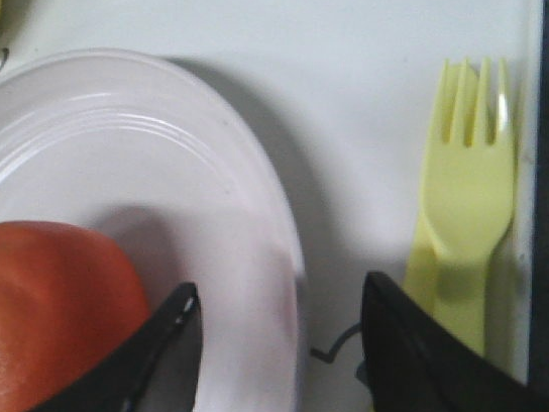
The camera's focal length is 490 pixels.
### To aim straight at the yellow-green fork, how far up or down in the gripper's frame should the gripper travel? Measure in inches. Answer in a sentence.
Move 0.8 inches up.

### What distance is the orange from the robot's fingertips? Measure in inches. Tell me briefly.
Something like 2.5 inches.

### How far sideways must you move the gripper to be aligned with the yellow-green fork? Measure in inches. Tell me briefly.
1.9 inches to the right.

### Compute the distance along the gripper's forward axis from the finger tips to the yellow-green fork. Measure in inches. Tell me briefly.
About 0.9 inches.

